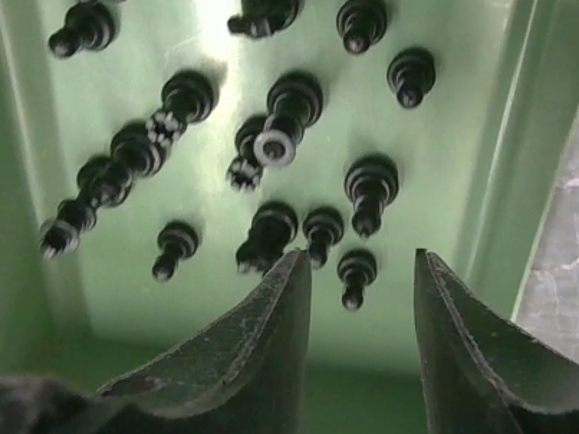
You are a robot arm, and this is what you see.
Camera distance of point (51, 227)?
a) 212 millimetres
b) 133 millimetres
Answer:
a)
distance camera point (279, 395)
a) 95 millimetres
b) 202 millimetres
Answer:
a)
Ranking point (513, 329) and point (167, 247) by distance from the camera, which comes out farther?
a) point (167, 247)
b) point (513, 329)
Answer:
a)
